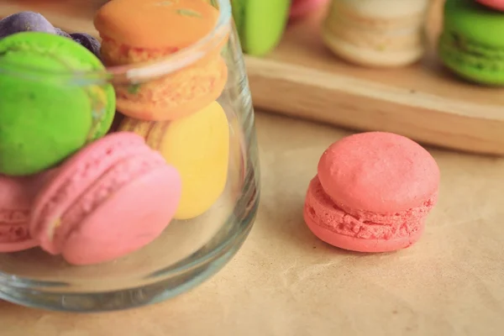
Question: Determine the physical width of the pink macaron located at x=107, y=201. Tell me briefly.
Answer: My estimate is 4.6 cm.

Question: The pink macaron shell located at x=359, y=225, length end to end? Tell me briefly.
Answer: Around 4.3 cm long.

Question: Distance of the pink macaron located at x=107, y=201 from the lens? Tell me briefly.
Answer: About 31.5 cm.

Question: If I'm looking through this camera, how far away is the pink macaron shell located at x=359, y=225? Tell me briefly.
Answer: About 37.3 cm.

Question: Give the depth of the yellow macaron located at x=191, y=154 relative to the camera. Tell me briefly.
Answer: It's 34.3 cm away.

